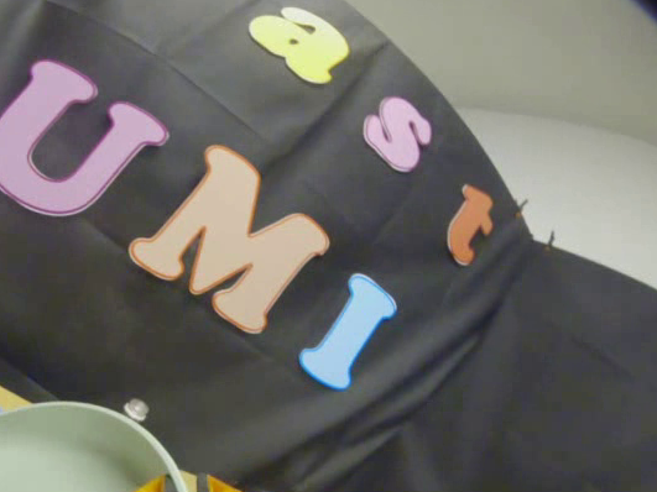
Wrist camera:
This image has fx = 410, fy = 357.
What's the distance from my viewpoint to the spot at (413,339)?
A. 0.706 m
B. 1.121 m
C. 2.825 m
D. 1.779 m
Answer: B
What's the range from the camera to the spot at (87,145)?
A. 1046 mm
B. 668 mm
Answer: B
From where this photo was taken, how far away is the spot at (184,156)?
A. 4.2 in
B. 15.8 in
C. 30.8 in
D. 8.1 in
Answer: C
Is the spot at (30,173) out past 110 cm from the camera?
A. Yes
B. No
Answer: B
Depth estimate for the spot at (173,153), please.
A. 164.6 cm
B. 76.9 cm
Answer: B
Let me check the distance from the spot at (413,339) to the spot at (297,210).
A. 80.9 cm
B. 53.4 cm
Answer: B
